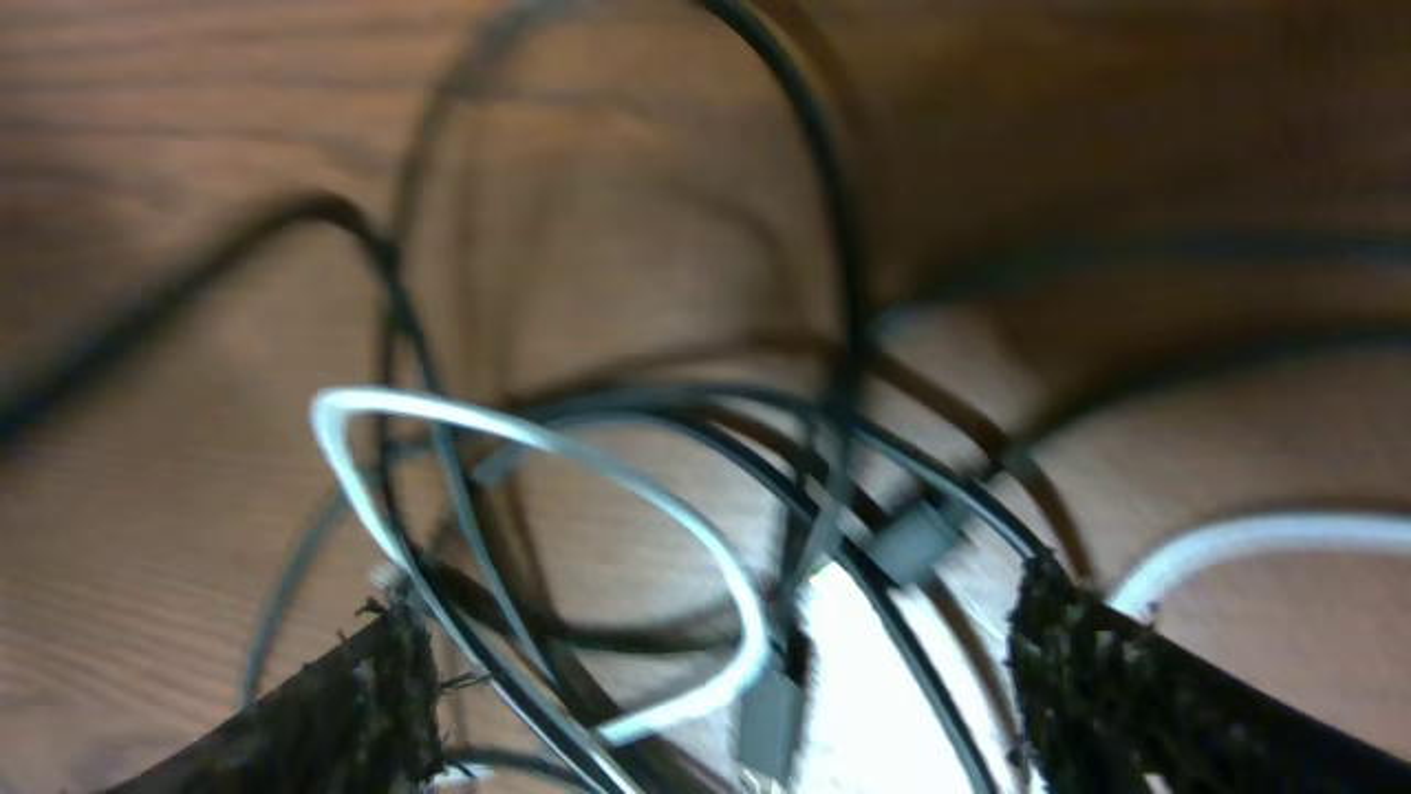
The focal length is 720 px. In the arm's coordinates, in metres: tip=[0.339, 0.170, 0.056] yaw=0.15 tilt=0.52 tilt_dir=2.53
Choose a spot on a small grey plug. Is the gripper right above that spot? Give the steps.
Small grey plug: at (770, 706)
Going straight down, the gripper lands at: (815, 531)
Gap right in the picture ~ -0.011 m
Gap up in the picture ~ -0.043 m
Picture right, in the arm's axes = (cos(yaw), sin(yaw)) = (cos(0.15), sin(0.15)) = (0.989, 0.149)
Picture up, in the arm's axes = (-sin(yaw), cos(yaw)) = (-0.149, 0.989)
Move = gap right * picture right + gap up * picture up = -0.011 * (0.989, 0.149) + (-0.043) * (-0.149, 0.989) = (-0.004, -0.044) m
Goal = tip + move = (0.339, 0.170) + (-0.004, -0.044) = (0.335, 0.126) m
Distance to move = sqrt((-0.004)**2 + (-0.044)**2) = 0.044 m
Lined up (within 0.02 m)? 0.044 >= 0.02, so no
